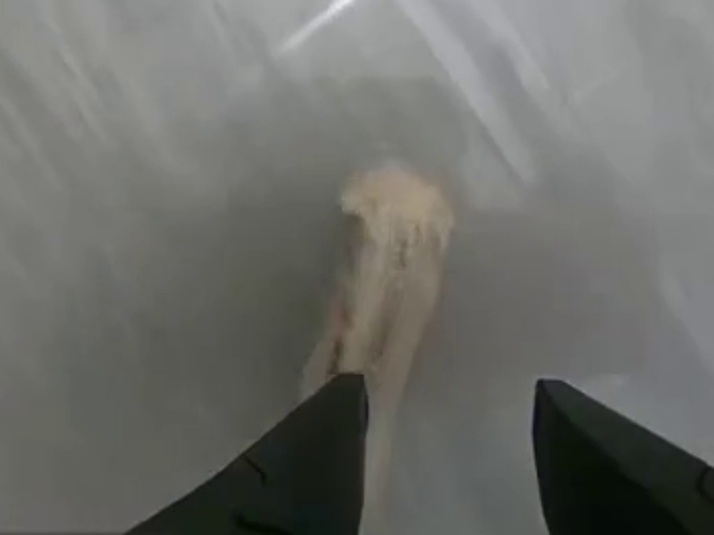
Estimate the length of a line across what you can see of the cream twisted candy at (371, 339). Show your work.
True span: about 1.9 cm
Opposite edges: (323, 329), (419, 349)
Apparent span = sqrt((419 - 323)^2 + (349 - 329)^2) = 98 px
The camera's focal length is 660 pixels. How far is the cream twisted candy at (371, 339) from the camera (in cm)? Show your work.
Depth = focal length * true span / apparent span = 660 * 1.9 / 98 = 12.8 cm
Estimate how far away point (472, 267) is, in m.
0.13
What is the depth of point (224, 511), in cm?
6.2
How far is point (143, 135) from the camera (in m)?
0.13
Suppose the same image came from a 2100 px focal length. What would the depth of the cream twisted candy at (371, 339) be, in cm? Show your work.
Depth = focal length * true span / apparent span = 2100 * 1.9 / 98 = 40.7 cm
